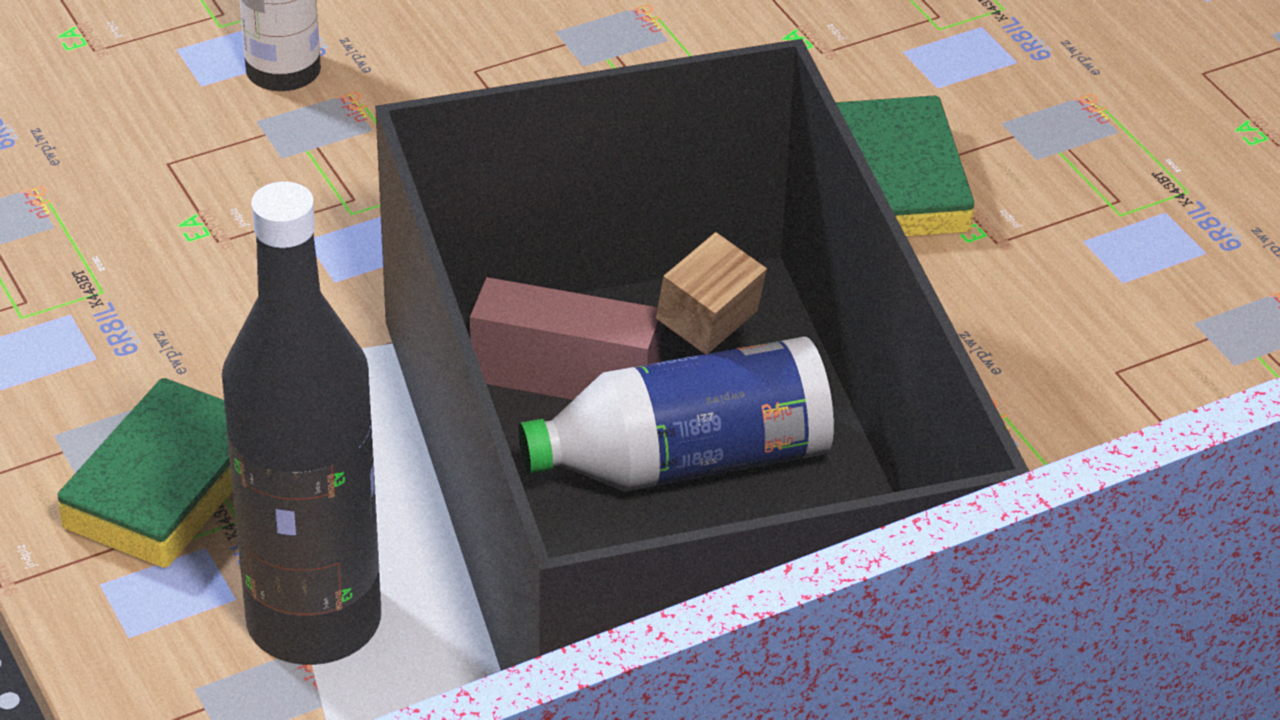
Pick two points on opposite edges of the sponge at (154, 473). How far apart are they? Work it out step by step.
Actual size ≈ 7.8 cm
Endpoints: (109, 435), (208, 518)
Size in the image = √((208 - 109)² + (518 - 435)²) = 129 px
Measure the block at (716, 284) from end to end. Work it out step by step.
Actual size ≈ 6.0 cm
Endpoints: (680, 334), (741, 251)
Size in the image = √((741 - 680)² + (334 - 251)²) = 103 px
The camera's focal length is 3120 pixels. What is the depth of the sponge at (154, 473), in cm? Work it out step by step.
Distance = focal length × actual size / size in the image = 3120 × 7.8 / 129 = 188.7 cm
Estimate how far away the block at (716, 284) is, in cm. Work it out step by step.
Distance = focal length × actual size / size in the image = 3120 × 6.0 / 103 = 181.7 cm
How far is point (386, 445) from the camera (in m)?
1.842
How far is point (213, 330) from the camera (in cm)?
191.3
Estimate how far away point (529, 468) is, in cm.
178.5
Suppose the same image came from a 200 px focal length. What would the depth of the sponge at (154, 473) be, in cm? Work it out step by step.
Distance = focal length × actual size / size in the image = 200 × 7.8 / 129 = 12.1 cm
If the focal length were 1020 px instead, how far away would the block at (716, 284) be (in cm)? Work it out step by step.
Distance = focal length × actual size / size in the image = 1020 × 6.0 / 103 = 59.4 cm
